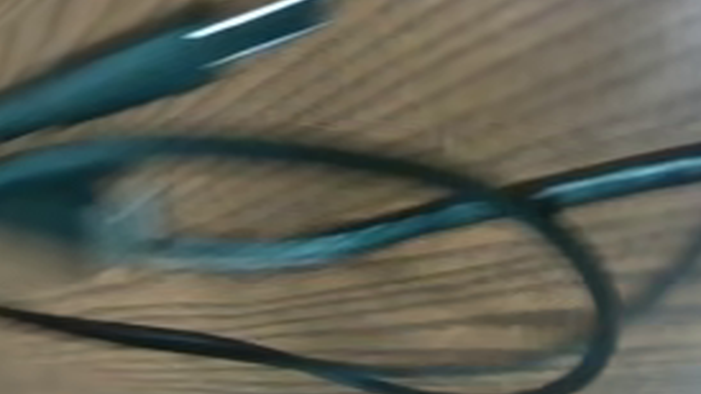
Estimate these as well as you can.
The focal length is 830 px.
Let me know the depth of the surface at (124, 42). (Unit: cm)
32.0 cm

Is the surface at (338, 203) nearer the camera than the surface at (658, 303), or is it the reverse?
the surface at (658, 303)

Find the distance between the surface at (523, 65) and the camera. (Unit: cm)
22.8 cm

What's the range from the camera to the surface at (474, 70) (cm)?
23.6 cm

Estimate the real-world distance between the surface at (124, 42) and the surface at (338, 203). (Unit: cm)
11.5 cm

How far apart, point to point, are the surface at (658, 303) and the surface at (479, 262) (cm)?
4.9 cm

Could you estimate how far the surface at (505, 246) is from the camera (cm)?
23.9 cm

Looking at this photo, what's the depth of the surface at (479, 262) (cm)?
24.5 cm

